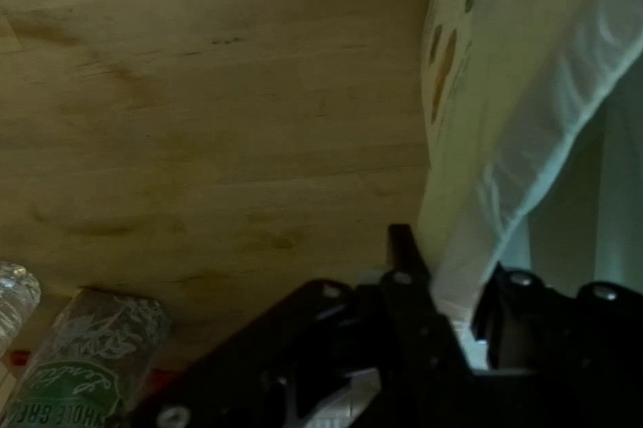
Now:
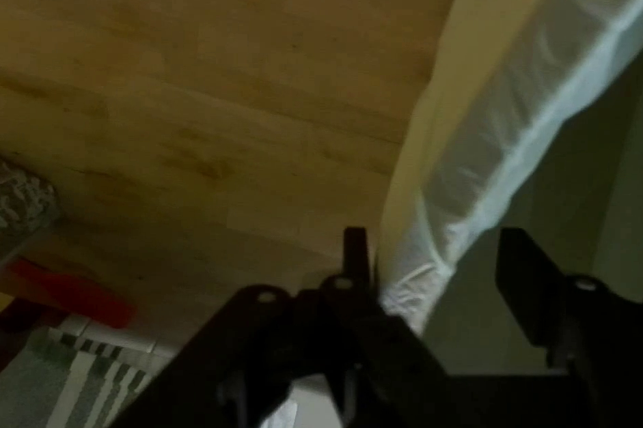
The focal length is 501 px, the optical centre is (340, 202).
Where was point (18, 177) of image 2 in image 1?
[130, 304]
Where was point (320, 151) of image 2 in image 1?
[373, 193]
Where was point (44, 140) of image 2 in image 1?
[139, 266]
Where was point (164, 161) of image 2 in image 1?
[243, 248]
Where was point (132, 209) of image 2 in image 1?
[230, 298]
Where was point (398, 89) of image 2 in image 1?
[423, 117]
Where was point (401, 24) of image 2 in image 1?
[406, 63]
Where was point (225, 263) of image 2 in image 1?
hidden
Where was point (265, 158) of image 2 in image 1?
[328, 216]
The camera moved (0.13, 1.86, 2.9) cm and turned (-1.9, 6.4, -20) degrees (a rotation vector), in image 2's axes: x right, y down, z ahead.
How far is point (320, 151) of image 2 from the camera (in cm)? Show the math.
Match in image 1: (373, 193)
Lens distortion: small
Corrected for the turn = (373, 193) rotated by (1.9, -6.4, 20) degrees = (322, 179)
Shift in y = 179 - 151 = 28 px
Pixels from centre = 179 - 202 = -23 px
Depth = (focal length × move down - pixels from centre × move ahead) / shift = (501 × 1.86 - (-23) × 2.9) / 28 = (931.86 - (-66.7)) / 28 = 998.56 / 28 = 35.7 cm
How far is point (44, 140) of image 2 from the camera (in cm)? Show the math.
Match in image 1: (139, 266)
Lens distortion: small
Corrected for the turn = (139, 266) rotated by (1.9, -6.4, 20) degrees = (64, 166)
Shift in y = 166 - 140 = 26 px
Pixels from centre = 166 - 202 = -36 px
Depth = (focal length × move down - pixels from centre × move ahead) / shift = (501 × 1.86 - (-36) × 2.9) / 26 = (931.86 - (-104.4)) / 26 = 1036.26 / 26 = 39.9 cm
